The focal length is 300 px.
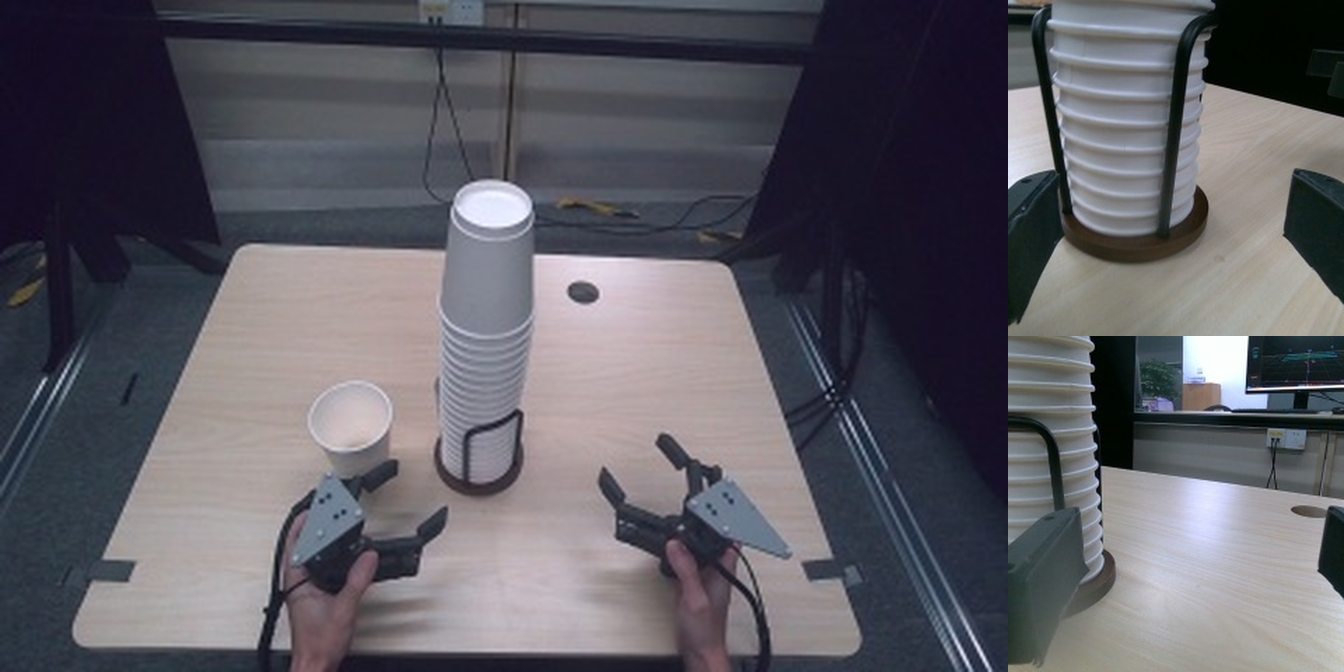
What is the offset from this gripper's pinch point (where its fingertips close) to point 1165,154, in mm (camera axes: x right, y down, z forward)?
(-3, -14, 43)

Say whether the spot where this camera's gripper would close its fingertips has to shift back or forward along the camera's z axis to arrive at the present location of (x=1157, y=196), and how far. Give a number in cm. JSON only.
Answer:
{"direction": "forward", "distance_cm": 5.7}

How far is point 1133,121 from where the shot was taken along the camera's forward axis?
148 millimetres

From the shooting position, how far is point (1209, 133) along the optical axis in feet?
1.235

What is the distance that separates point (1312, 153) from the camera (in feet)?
1.157

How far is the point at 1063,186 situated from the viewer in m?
0.185

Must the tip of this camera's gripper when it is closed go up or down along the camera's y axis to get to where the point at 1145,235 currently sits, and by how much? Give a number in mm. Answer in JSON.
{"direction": "down", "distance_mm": 33}

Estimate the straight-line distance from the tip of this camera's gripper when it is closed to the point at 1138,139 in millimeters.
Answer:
47

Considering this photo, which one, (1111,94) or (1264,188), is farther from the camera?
(1264,188)

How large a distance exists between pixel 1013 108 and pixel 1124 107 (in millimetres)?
328

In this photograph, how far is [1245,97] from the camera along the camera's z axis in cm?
54.3

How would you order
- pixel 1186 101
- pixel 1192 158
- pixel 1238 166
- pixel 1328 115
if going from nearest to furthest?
pixel 1186 101
pixel 1192 158
pixel 1238 166
pixel 1328 115

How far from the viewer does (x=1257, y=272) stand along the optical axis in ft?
0.597

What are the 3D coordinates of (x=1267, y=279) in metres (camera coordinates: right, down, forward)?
(0.052, 0.063, 0.179)

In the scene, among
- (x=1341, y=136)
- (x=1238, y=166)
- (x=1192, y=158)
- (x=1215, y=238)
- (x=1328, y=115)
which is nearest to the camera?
(x=1192, y=158)

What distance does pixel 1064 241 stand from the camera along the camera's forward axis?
186 mm

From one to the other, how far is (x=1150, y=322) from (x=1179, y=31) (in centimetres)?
13.6

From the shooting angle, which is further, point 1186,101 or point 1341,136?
point 1341,136

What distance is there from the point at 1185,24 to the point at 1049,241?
11.0cm

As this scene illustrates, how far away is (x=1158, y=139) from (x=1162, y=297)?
0.082m

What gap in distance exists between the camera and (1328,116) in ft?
1.577

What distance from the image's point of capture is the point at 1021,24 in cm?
122.8

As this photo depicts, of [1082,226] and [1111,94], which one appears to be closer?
[1111,94]

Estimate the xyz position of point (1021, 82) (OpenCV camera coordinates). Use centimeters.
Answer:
(-73.4, -40.9, 136.9)

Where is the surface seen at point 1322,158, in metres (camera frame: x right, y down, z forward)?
(0.154, -0.010, 0.340)

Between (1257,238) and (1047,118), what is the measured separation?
15.4 centimetres

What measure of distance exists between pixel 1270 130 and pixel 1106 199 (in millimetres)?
293
